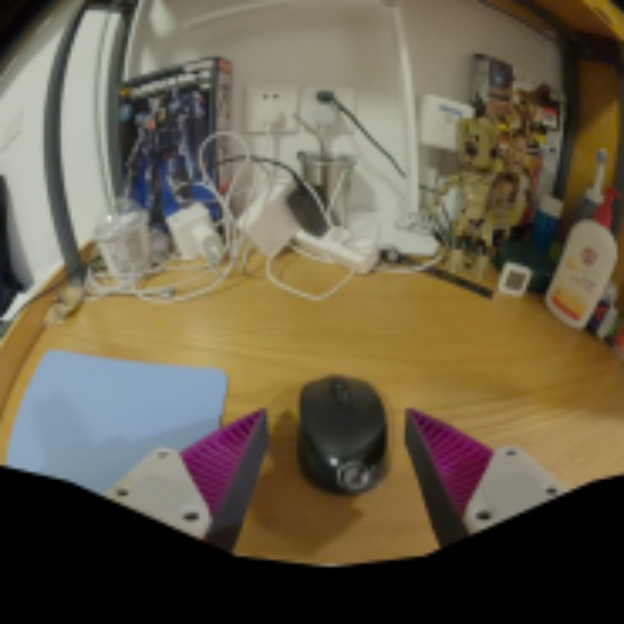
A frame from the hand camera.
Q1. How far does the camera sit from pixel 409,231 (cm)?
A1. 45.3

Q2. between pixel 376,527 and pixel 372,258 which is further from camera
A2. pixel 372,258

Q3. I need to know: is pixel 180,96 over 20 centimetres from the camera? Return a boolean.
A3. true

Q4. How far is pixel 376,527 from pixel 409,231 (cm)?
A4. 42.6

